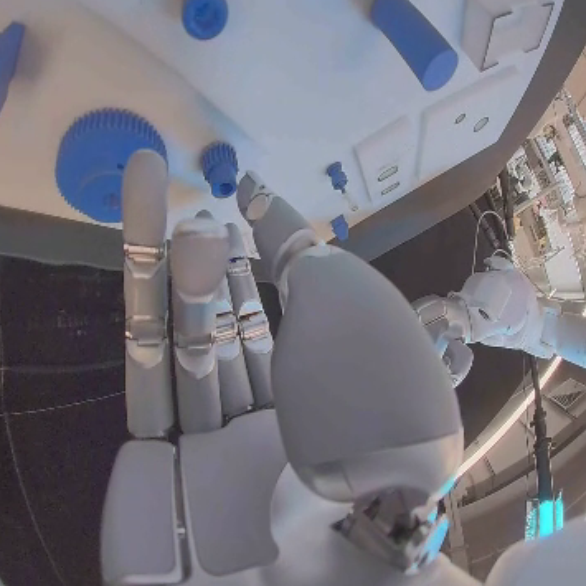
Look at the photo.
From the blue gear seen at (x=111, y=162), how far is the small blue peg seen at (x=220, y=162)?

5.8 cm

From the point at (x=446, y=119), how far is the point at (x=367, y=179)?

9.2 cm

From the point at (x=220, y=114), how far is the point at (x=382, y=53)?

9.2 cm

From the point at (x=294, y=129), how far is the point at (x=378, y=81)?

5.9 cm

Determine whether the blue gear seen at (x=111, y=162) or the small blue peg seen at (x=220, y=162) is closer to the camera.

the blue gear

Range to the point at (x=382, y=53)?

8.6 cm

